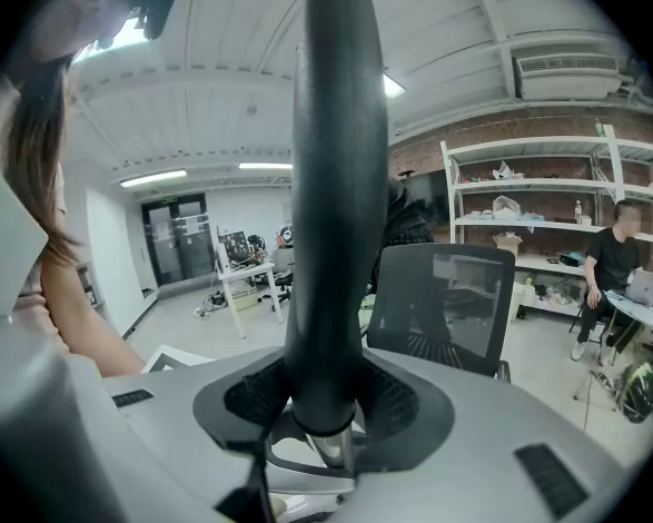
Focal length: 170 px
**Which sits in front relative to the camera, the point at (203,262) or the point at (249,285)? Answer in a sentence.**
Checking the point at (203,262) against the point at (249,285), the one with less depth is the point at (249,285).

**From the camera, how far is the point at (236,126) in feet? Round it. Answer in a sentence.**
The estimated depth of the point at (236,126) from the camera is 7 feet.

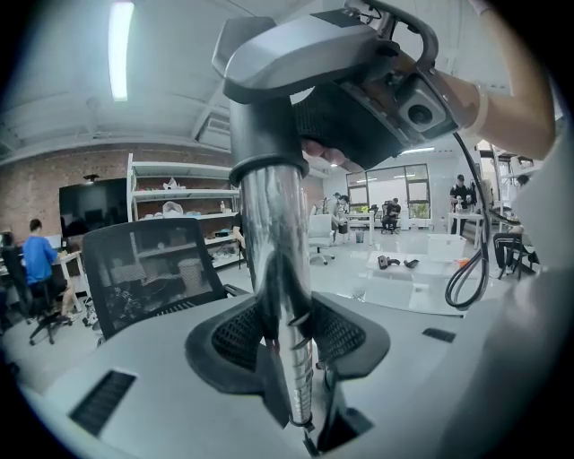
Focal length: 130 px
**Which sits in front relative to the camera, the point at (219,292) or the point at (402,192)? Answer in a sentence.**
Checking the point at (219,292) against the point at (402,192), the one with less depth is the point at (219,292).

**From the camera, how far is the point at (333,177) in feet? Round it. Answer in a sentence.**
The estimated depth of the point at (333,177) from the camera is 20 feet.

